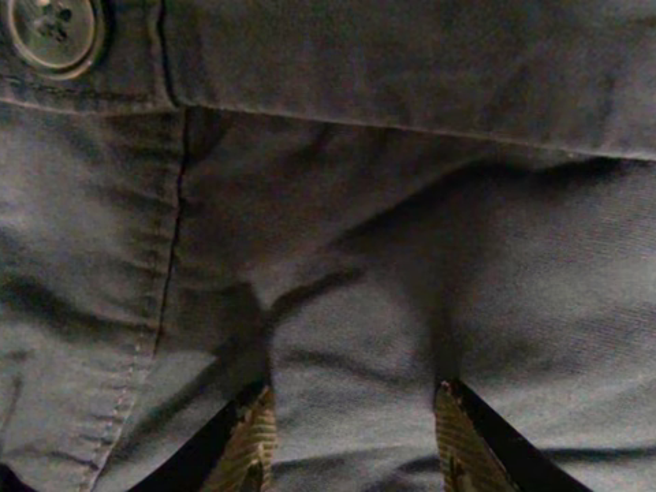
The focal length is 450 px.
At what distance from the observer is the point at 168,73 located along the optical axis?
0.244 ft

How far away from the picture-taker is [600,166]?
0.08 metres

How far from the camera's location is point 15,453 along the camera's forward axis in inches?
4.08

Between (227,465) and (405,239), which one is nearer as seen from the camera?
(227,465)

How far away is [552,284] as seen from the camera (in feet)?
0.28

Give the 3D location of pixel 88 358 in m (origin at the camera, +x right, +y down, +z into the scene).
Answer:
(-0.049, 0.023, 0.093)

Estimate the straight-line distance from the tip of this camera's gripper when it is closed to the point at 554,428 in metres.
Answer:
0.05

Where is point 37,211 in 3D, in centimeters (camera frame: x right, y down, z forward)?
(-5.5, -0.7, 8.7)

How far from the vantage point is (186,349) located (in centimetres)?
9.5

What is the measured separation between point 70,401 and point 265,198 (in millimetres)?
63

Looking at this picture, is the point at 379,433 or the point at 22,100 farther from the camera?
the point at 379,433

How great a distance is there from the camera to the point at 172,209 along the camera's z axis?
86 mm

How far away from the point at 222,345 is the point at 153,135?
0.04 meters

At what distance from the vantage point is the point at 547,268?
0.08 metres

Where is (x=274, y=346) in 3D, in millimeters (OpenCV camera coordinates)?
(-11, 21, 94)

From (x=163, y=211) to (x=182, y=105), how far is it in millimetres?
20

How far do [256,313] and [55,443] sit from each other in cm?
5.6

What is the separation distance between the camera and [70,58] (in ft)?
0.24

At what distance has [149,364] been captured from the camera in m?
0.10

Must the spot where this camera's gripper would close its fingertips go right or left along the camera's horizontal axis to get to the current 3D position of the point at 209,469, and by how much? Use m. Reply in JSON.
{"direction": "left", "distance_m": 0.021}

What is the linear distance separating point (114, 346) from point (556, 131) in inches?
3.73

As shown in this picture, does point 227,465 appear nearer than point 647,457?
Yes

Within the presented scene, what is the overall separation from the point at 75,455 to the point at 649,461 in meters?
0.13

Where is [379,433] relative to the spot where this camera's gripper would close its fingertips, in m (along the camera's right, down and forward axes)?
(0.007, 0.010, 0.008)
